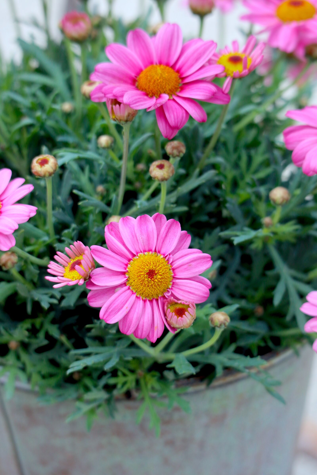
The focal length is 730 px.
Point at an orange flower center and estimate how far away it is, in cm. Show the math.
Position in the image: (158, 81)
Endpoints: (136, 80), (180, 81)
Apparent size = sqrt((180 - 136)^2 + (81 - 80)^2) = 44 px
Physical size: about 1.8 cm
Depth = focal length * physical size / apparent size = 730 * 1.8 / 44 = 29.9 cm
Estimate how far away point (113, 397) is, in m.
0.33
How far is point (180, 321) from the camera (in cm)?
25.7
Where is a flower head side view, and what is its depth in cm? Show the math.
Position in the image: (161, 76)
Endpoints: (95, 67), (229, 97)
Apparent size = sqrt((229 - 95)^2 + (97 - 67)^2) = 137 px
Physical size: about 5.7 cm
Depth = focal length * physical size / apparent size = 730 * 5.7 / 137 = 30.4 cm
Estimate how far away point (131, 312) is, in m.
0.26
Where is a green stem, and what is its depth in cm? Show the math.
Position in the image: (124, 165)
Endpoints: (119, 214), (128, 122)
Apparent size = sqrt((128 - 119)^2 + (214 - 122)^2) = 92 px
Physical size: about 3.8 cm
Depth = focal length * physical size / apparent size = 730 * 3.8 / 92 = 30.2 cm
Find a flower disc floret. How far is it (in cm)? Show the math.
Position in the image: (149, 275)
Endpoints: (141, 253), (157, 298)
Apparent size = sqrt((157 - 141)^2 + (298 - 253)^2) = 48 px
Physical size: about 1.8 cm
Depth = focal length * physical size / apparent size = 730 * 1.8 / 48 = 27.4 cm
